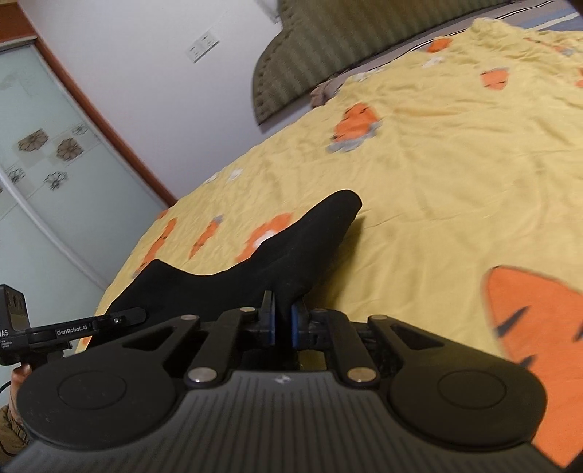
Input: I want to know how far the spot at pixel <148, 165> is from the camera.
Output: 1.495m
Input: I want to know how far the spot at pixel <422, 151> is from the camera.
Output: 0.265m
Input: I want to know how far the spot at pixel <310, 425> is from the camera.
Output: 0.042m
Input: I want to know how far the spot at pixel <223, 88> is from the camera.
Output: 1.219m
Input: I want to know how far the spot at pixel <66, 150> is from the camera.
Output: 1.062m
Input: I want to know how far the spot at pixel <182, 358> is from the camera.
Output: 0.069m
